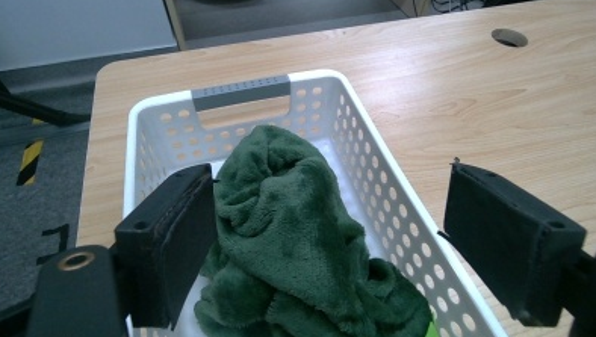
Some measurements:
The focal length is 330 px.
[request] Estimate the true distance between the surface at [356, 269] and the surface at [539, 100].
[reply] About 334 mm.
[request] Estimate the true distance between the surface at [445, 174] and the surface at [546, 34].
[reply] About 336 mm.
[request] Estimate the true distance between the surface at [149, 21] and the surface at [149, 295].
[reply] About 1460 mm.
